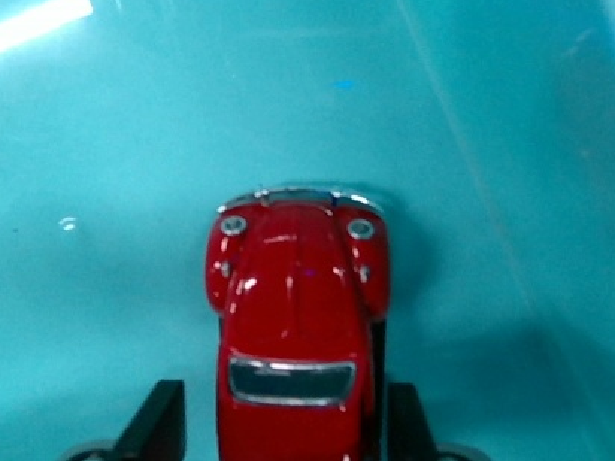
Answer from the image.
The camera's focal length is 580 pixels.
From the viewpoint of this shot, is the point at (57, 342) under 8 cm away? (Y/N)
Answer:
N
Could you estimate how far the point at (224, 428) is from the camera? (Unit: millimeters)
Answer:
The point at (224, 428) sits about 140 mm away.
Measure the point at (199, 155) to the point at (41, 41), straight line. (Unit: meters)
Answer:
I'd say 0.05 m.
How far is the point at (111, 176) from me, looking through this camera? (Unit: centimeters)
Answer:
Close to 16 cm.
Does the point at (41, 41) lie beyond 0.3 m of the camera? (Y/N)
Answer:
N
